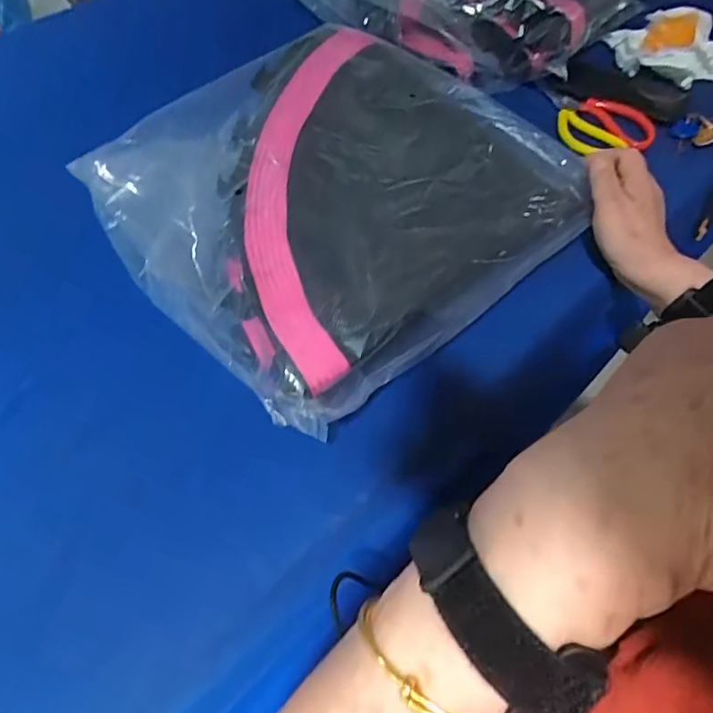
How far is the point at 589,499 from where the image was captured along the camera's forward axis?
0.504 feet

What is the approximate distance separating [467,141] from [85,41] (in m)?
0.701

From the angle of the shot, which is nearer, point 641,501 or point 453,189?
point 641,501

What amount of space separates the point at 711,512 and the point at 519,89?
70.6 centimetres

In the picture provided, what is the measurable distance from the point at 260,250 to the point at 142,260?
0.156 m

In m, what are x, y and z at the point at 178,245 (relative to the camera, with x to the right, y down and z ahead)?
(-0.172, -0.107, 0.500)

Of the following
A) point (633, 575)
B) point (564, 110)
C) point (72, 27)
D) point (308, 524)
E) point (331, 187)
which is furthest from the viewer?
point (72, 27)

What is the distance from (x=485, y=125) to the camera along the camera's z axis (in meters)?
0.557

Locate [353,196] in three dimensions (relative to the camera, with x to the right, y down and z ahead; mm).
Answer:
(-4, -149, 495)

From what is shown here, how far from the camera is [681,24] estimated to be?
72.9 cm

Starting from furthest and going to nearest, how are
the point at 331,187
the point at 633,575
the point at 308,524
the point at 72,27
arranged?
the point at 72,27
the point at 331,187
the point at 308,524
the point at 633,575

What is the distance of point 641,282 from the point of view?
50.3 centimetres

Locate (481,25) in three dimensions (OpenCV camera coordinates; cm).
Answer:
(15.7, -41.8, 68.6)

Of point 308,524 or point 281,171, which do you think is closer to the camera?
point 308,524

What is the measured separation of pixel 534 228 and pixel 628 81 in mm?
366

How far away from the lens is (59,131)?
38.19 inches

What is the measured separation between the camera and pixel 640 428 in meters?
0.161

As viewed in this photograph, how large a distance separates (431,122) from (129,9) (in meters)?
0.587

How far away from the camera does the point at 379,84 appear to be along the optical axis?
573mm

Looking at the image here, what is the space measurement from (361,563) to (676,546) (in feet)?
1.069

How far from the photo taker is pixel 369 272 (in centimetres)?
44.4

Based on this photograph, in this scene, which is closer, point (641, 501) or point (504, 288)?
point (641, 501)

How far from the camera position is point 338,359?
405 mm
